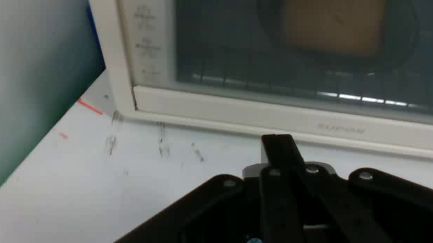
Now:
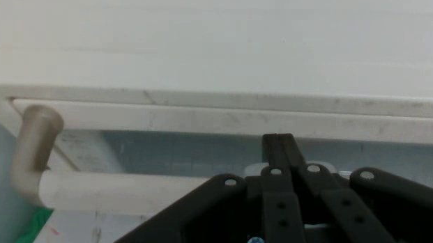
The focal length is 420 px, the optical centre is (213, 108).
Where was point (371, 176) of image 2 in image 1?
on the gripper
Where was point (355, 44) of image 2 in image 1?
out of view
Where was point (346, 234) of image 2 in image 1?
on the gripper
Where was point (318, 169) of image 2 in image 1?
on the gripper
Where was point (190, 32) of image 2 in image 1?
out of view
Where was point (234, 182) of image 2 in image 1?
on the gripper
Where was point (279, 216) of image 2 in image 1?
on the gripper
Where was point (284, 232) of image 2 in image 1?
on the gripper
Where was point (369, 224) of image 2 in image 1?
on the gripper
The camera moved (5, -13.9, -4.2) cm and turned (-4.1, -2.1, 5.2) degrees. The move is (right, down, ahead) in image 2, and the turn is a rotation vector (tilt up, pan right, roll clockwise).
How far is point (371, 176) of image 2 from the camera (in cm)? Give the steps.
Match in image 1: it moves with the camera, so can't triangulate
Estimated depth ≈ 14.4 cm
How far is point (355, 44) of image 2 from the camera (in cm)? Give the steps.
Match in image 1: out of view, so can't triangulate
Estimated depth ≈ 22.8 cm
